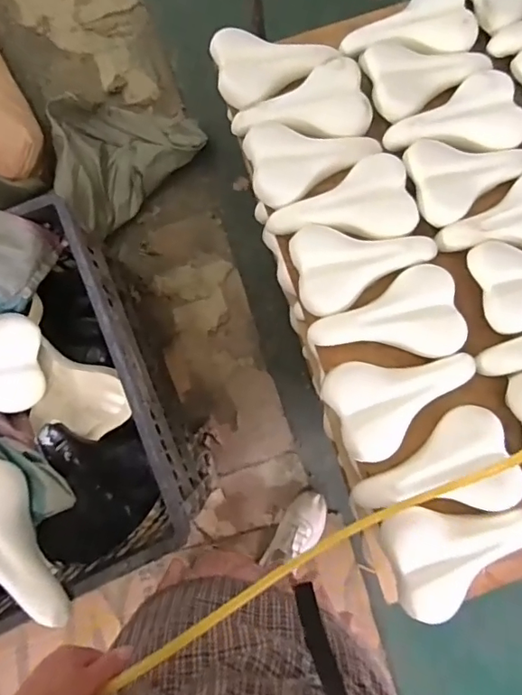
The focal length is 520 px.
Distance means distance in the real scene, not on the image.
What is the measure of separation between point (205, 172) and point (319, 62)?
0.48 m

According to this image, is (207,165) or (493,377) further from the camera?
(207,165)

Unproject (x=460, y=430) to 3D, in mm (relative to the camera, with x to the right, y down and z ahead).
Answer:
(324, 131, 865)

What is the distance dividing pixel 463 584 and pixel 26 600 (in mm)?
637

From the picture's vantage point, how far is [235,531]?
1.23m

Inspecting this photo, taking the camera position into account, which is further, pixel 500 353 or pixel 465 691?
pixel 465 691

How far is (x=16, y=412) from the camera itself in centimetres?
88.4

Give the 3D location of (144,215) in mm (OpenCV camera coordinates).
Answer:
(-298, -344, 1308)

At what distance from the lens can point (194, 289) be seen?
4.217 ft

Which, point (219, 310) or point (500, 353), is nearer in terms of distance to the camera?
point (500, 353)

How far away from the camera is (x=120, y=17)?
4.437ft

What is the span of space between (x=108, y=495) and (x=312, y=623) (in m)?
0.45

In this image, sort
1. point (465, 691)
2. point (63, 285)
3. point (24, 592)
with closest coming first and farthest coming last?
point (24, 592), point (63, 285), point (465, 691)

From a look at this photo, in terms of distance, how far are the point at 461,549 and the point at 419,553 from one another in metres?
0.06

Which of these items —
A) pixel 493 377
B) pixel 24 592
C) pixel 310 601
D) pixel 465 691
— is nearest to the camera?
pixel 310 601

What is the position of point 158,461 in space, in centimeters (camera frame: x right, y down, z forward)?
(-15.9, 17.2, 83.5)

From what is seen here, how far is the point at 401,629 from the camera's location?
48.72 inches

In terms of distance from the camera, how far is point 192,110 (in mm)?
1408

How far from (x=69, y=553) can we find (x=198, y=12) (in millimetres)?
1370

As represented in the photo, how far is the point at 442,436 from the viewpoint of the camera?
34.38 inches

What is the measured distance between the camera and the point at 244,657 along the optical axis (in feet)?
1.86

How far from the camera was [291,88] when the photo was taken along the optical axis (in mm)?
925

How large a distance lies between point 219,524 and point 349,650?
58.1 centimetres
